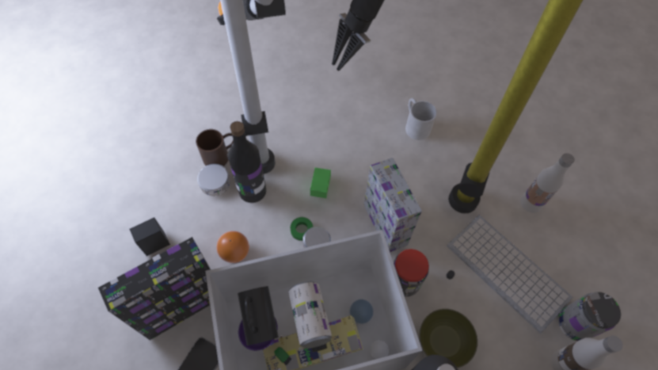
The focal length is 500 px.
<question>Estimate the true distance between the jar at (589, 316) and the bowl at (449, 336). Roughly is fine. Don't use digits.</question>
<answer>One foot.</answer>
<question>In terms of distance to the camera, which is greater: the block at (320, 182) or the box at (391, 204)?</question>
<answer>The block.</answer>
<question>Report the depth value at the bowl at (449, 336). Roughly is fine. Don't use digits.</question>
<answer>Four feet.</answer>
